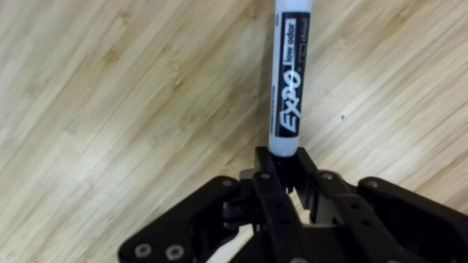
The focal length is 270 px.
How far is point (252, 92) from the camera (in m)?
0.172
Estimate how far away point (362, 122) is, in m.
0.192
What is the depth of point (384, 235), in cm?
8.1
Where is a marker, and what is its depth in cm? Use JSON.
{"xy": [291, 22], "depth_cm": 13.1}
